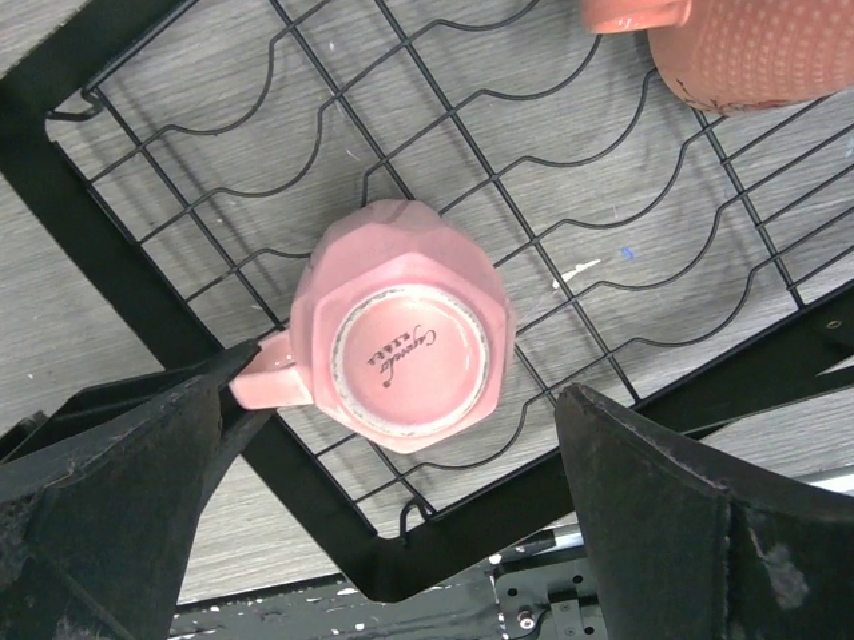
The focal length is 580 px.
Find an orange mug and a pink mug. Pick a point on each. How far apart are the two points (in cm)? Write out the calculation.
Orange mug: at (749, 52), depth ≈ 19.2 cm
Pink mug: at (390, 352), depth ≈ 17.1 cm
Offset across the image ≈ 15.6 cm
Depth offset = 19.2 - 17.1 = 2.1 cm
Distance = √(offset across the image² + depth offset²) = √(15.6² + 2.1²) = 15.7 cm
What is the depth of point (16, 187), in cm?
22.7
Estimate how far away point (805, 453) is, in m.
0.327
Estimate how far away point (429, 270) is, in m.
0.169
